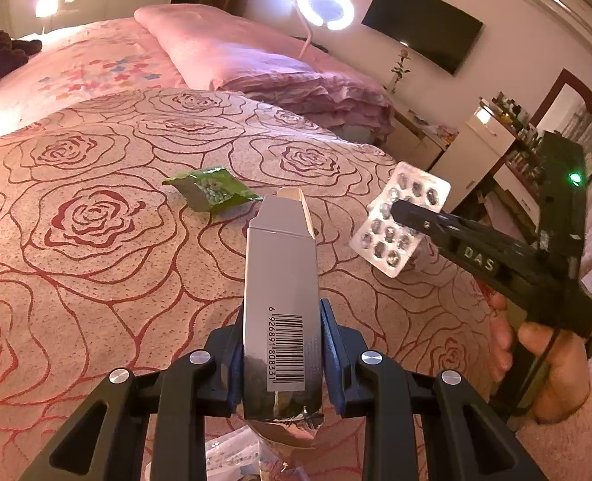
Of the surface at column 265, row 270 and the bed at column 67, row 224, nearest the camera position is the surface at column 265, row 270.
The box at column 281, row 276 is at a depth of 10.3cm.
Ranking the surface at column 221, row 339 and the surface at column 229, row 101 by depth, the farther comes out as the surface at column 229, row 101.
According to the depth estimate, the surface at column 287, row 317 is 9.5cm from the camera.
